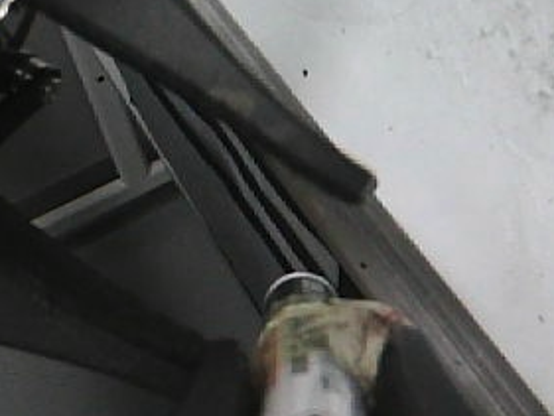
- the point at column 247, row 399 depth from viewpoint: 9.6 centimeters.
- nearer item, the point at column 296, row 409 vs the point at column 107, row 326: The point at column 296, row 409.
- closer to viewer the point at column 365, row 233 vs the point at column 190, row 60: The point at column 190, row 60.
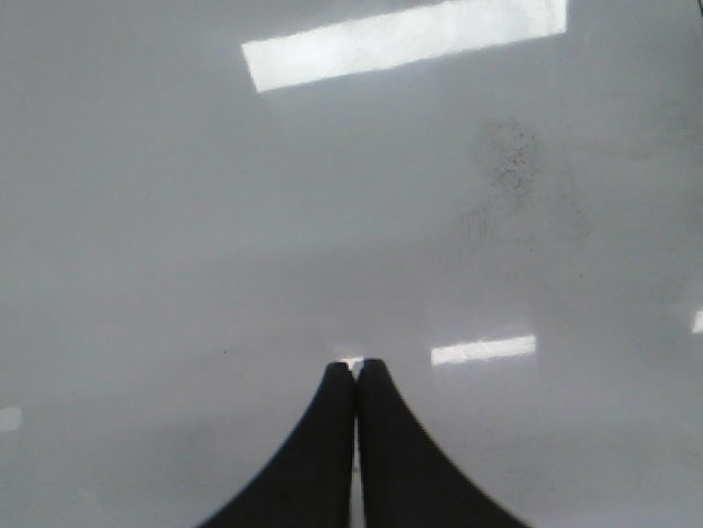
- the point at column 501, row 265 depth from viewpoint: 20.4 centimeters.
